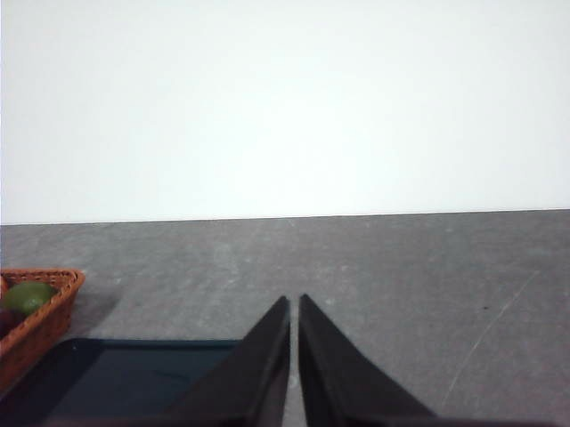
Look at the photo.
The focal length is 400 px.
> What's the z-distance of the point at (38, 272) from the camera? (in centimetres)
It's about 53.2 centimetres away.
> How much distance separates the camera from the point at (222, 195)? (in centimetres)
Roughly 78.5 centimetres from the viewpoint.
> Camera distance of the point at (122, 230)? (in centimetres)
That's 79.2 centimetres.
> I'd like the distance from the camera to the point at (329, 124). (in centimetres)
Around 70.8 centimetres.
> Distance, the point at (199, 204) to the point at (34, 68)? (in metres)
That's roughly 0.386 metres.
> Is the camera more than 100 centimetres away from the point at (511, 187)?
No.
